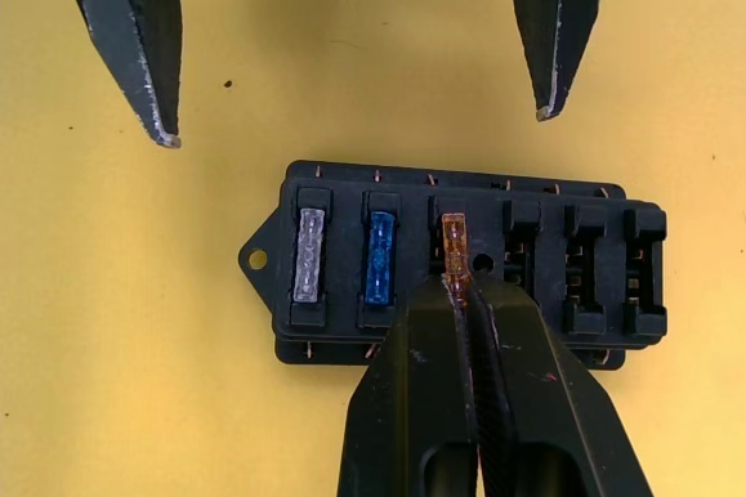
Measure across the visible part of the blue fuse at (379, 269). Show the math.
Actual size ≈ 2.0 cm
Edge pixels: (377, 306), (383, 212)
Size in pixels = √((383 - 377)² + (306 - 212)²) = 94 px
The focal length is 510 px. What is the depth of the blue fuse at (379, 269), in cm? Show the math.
Distance from the camera = focal length · actual size / size in pixels = 510 · 2.0 / 94 = 10.9 cm
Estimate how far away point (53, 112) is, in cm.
12.5
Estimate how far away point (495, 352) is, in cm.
6.9
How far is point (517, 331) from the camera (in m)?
0.072
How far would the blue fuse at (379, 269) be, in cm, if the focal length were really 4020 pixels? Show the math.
Distance from the camera = focal length · actual size / size in pixels = 4020 · 2.0 / 94 = 85.5 cm
